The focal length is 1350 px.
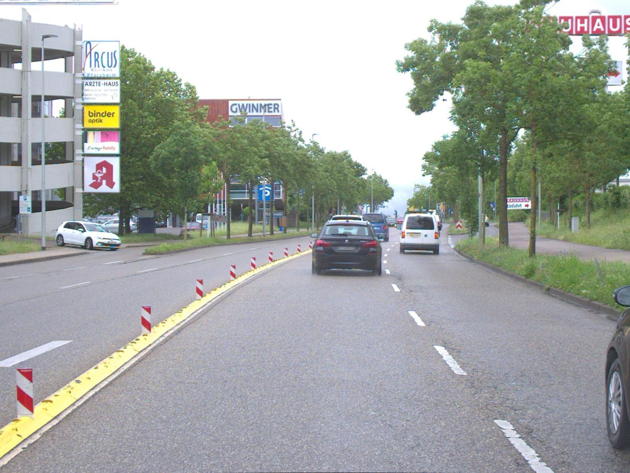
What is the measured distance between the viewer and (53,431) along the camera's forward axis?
957 cm

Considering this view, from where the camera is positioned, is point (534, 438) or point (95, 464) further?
point (534, 438)

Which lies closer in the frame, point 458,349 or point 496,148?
point 458,349

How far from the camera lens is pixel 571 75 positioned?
41086 mm

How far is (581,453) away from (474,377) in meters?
4.18

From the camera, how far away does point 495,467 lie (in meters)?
8.47

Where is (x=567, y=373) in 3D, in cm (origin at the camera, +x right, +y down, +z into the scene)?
(256, 138, 1367)

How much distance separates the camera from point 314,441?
9.39 m

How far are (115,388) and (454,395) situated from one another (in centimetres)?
300

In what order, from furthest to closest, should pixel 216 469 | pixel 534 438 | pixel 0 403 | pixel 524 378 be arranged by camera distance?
pixel 524 378, pixel 0 403, pixel 534 438, pixel 216 469

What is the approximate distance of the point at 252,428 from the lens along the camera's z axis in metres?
9.83

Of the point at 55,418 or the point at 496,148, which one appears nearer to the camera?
the point at 55,418

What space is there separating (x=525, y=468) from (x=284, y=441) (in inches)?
69.9

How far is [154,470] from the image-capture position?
26.7ft

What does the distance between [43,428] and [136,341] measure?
719 cm

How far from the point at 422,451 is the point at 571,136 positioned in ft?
106

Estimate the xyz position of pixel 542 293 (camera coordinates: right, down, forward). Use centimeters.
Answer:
(489, 122, 2901)

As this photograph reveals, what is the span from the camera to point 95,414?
10403 mm

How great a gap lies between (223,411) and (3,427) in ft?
5.76

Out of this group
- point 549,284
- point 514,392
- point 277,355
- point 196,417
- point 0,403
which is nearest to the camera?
point 196,417

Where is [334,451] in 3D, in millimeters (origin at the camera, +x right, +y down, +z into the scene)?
(132, 1407, 8890)

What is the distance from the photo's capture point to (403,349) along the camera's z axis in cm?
1595

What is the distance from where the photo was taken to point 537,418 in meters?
10.6
